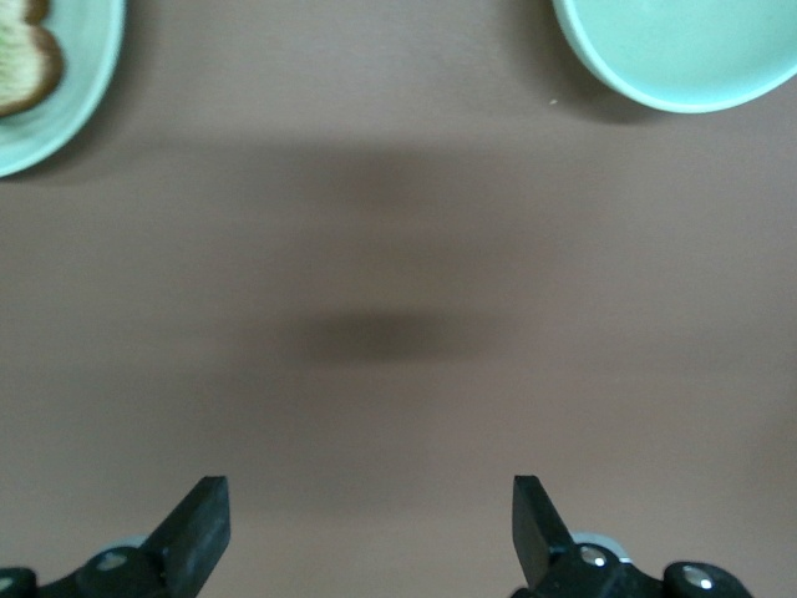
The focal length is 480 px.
Prompt: To line the tool tip up with the pale green plate seen at (87, 28), do you move up or down in the image?
Response: Up.

Prompt: How far to go forward till I'm level with the pale green plate seen at (87, 28), in cm?
Response: Approx. 7.2 centimeters.

Prompt: what in-plane offset gets the end effector aligned with the blue plate seen at (676, 55) in the wrist cam view
Give it in cm.
Response: Right: 14.3 centimeters / up: 17.6 centimeters.

